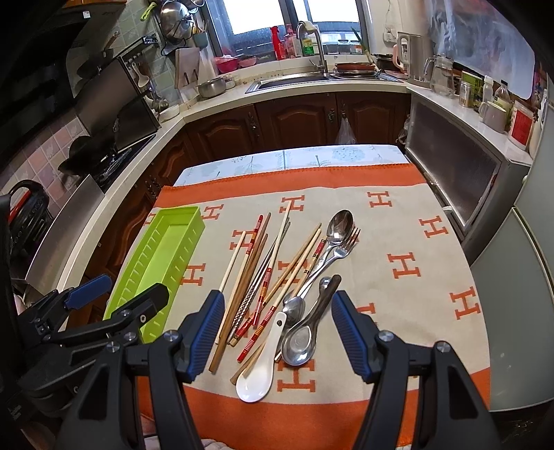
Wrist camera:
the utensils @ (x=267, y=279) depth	0.307 m.
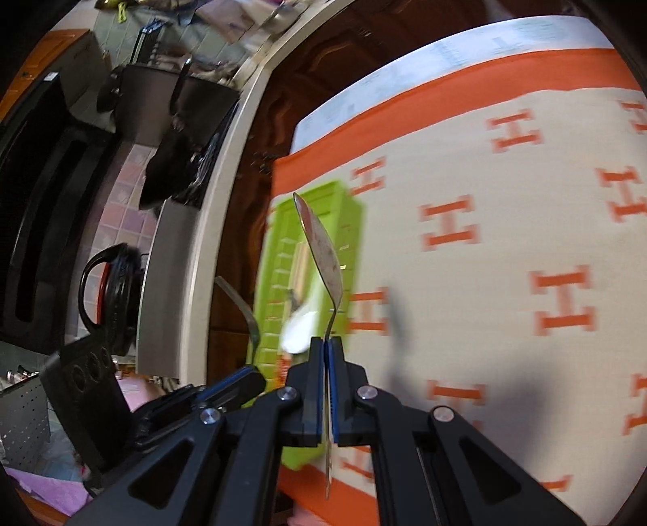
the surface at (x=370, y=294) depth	0.232 m.
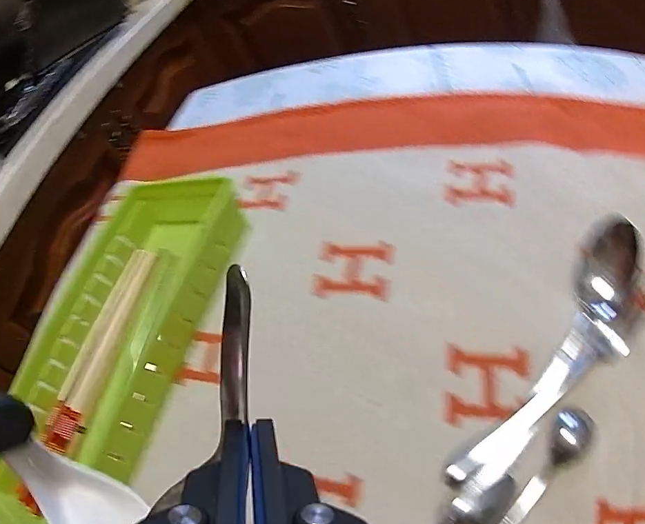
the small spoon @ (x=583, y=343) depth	0.200 m.
